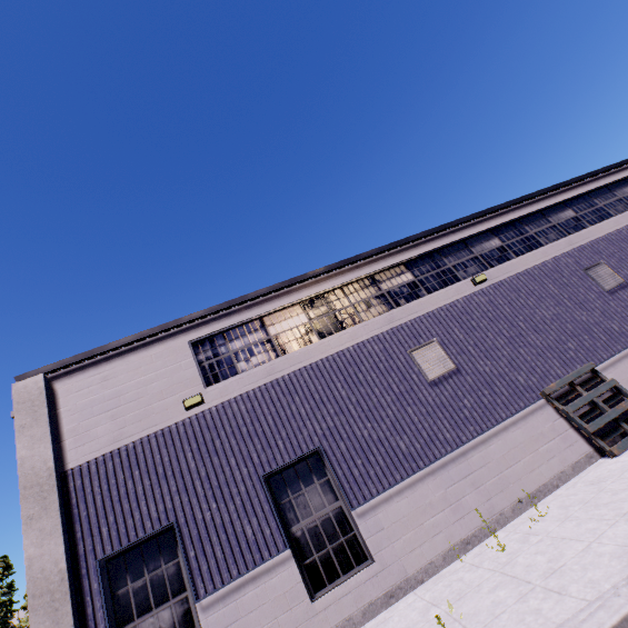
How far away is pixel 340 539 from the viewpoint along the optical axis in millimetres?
7850

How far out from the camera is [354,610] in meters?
7.15

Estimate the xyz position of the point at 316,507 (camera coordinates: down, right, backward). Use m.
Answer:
(4.33, 0.03, -8.11)

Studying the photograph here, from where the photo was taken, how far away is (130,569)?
7.20 meters

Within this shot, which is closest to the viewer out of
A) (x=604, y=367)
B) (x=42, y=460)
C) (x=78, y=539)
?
(x=78, y=539)

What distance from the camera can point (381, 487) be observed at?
832 cm

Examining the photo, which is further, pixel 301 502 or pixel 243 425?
pixel 243 425

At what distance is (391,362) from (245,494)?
495cm

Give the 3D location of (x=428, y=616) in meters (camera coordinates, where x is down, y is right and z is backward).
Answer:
(4.86, 1.83, -5.95)

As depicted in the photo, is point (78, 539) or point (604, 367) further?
point (604, 367)

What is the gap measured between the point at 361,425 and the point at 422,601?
3461 mm

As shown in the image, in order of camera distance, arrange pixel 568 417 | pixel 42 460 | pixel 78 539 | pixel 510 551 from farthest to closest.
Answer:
pixel 568 417
pixel 42 460
pixel 78 539
pixel 510 551

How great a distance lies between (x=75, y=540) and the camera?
284 inches

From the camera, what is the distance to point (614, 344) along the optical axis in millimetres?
10990

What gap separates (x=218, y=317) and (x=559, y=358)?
988 centimetres

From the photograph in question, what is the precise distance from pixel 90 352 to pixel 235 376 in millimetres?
3820

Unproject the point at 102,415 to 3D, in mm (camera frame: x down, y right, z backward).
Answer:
(2453, -5134, -8500)

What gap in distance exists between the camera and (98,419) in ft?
27.7

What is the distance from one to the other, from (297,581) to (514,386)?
23.7 ft

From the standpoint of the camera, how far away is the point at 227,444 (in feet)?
27.7

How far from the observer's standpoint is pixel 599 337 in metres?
11.1

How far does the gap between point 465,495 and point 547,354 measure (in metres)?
4.93

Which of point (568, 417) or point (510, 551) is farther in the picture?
point (568, 417)
